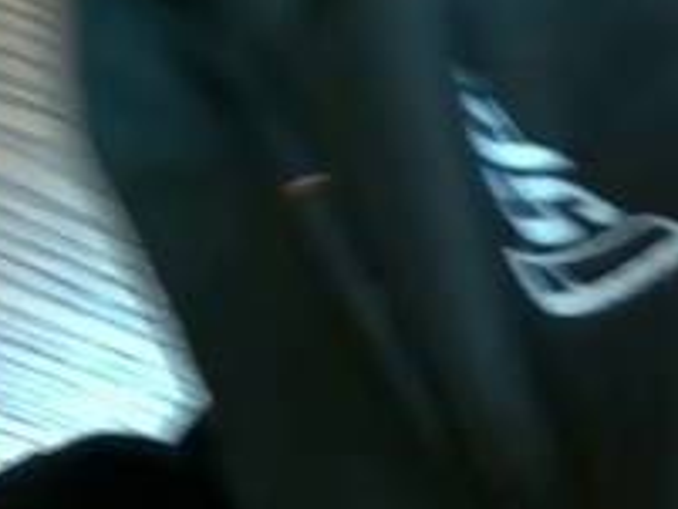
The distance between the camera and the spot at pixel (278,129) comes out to 6 inches.
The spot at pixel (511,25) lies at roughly 6 inches from the camera.
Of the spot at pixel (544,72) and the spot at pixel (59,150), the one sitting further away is the spot at pixel (59,150).
